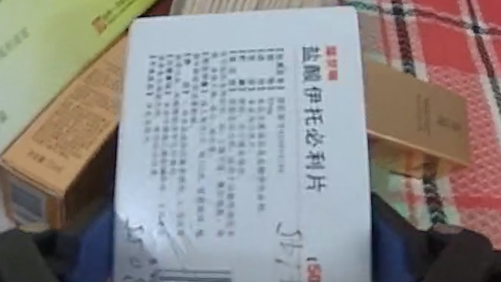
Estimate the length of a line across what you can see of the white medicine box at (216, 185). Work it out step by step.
Physical size ~ 6.2 cm
Endpoints: (115, 184), (370, 188)
Size in the image = sqrt((370 - 115)**2 + (188 - 184)**2) = 255 px
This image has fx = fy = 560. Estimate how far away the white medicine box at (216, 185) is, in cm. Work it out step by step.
Depth = focal length * physical size / size in the image = 560 * 6.2 / 255 = 13.6 cm
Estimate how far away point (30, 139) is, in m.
0.165
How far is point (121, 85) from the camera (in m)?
0.195
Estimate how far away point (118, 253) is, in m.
0.129
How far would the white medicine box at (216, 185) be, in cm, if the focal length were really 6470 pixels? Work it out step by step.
Depth = focal length * physical size / size in the image = 6470 * 6.2 / 255 = 157.3 cm
